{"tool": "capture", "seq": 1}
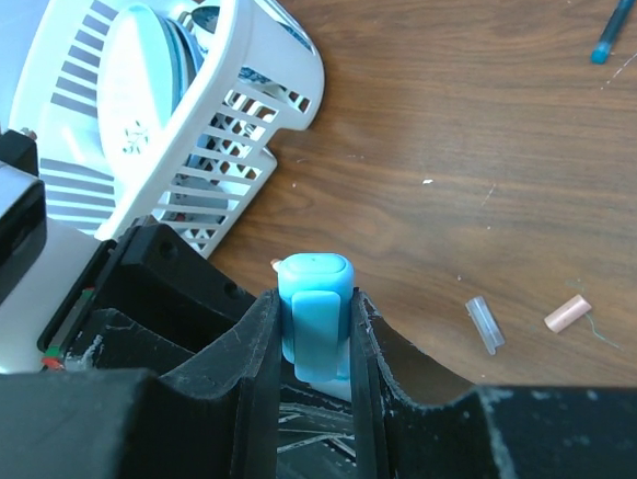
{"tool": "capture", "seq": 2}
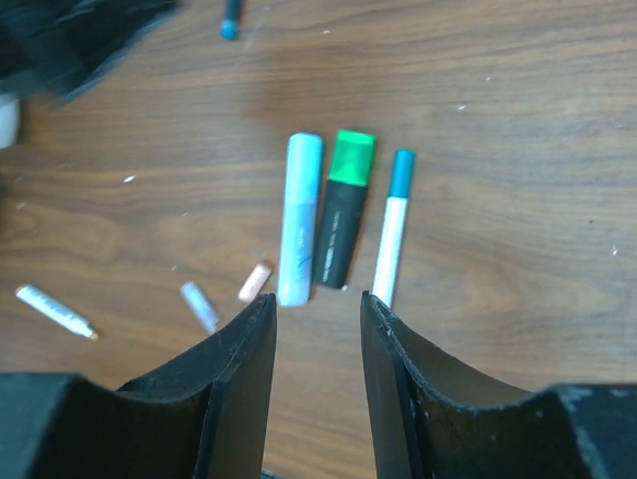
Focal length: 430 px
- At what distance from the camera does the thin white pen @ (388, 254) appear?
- 28.0 centimeters
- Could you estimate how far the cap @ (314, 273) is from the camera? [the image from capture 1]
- 12.9 centimeters
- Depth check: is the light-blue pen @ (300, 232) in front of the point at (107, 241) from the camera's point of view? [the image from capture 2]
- yes
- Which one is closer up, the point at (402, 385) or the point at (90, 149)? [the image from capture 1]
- the point at (402, 385)
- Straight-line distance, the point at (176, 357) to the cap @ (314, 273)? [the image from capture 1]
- 6.5 centimeters
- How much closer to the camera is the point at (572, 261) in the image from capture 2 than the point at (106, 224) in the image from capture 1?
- 12.8 centimeters
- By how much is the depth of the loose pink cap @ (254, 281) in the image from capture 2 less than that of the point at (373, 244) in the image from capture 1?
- 8.1 centimeters
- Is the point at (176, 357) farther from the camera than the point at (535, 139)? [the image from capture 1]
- no
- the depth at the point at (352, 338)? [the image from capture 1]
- 12.4 centimeters
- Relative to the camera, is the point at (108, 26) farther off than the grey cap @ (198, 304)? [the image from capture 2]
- no
